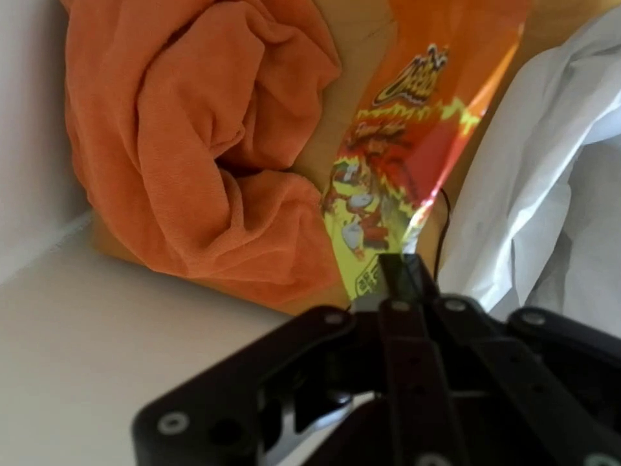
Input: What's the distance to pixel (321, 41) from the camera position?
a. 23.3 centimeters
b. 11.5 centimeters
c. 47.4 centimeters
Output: c.
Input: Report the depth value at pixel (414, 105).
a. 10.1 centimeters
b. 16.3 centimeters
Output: b.
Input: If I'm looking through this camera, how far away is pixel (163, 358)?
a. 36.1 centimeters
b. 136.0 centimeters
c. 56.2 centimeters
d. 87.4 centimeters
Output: c.
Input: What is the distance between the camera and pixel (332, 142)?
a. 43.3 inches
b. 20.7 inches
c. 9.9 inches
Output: b.
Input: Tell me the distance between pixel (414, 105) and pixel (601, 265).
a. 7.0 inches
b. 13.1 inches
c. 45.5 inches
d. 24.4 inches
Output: b.
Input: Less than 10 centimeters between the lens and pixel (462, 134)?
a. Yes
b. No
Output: b.
